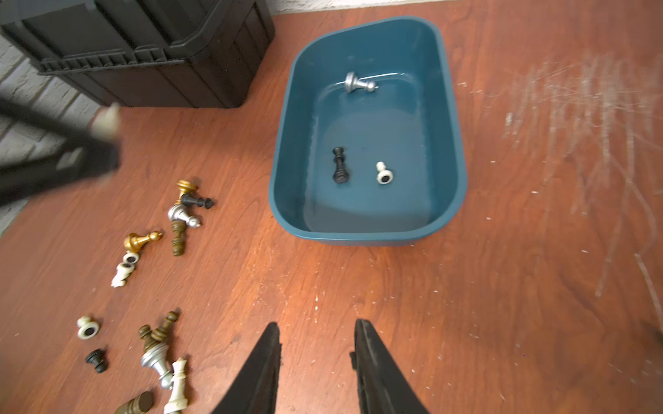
How far in the gripper's pointing direction does the gold pawn located at [134, 242] lie beyond the fingertips?
A: 299 mm B: 77 mm C: 191 mm D: 121 mm
=> C
The gold pawn located at [134, 242] sits on which side of the fingers, left or right?
A: right B: left
=> B
